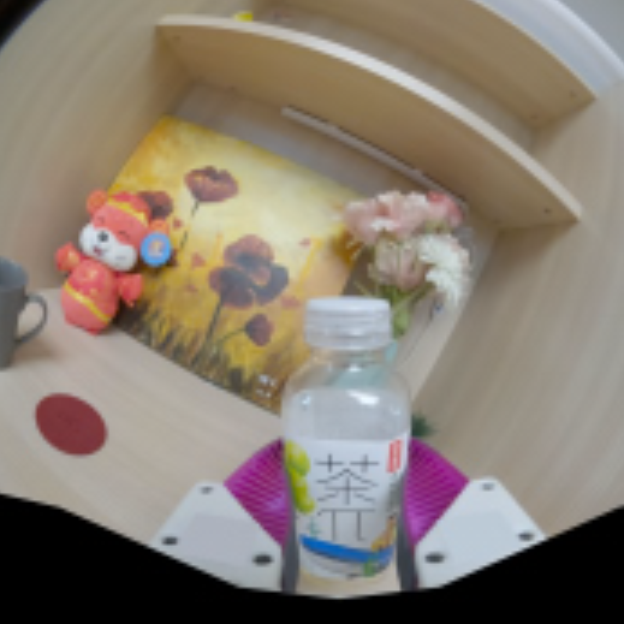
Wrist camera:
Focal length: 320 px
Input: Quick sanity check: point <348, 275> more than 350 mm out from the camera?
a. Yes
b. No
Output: a.
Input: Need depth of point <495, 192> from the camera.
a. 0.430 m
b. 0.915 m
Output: a.
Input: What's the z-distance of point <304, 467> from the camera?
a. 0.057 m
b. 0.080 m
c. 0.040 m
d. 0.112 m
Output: d.
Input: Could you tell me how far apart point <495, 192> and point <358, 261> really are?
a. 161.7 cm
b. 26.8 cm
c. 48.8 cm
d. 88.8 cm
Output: b.
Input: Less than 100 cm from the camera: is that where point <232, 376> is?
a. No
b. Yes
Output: b.
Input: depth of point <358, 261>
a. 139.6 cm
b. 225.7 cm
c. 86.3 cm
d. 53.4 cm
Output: d.
